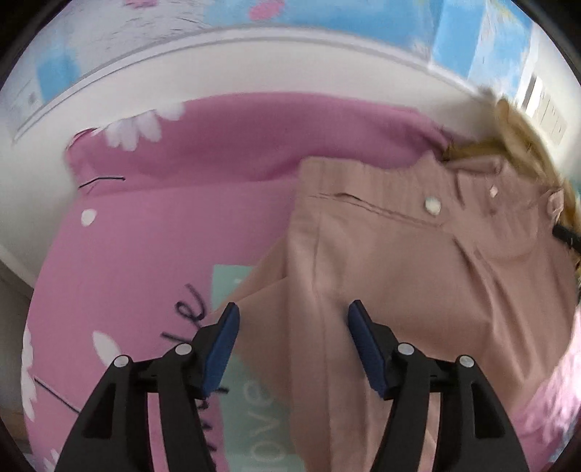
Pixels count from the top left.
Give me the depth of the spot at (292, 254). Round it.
5 in.
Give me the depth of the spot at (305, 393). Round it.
4 in.
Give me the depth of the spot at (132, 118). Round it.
8 in.
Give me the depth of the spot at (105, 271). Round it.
6 in.
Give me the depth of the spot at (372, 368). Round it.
3 in.
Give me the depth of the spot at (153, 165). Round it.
10 in.
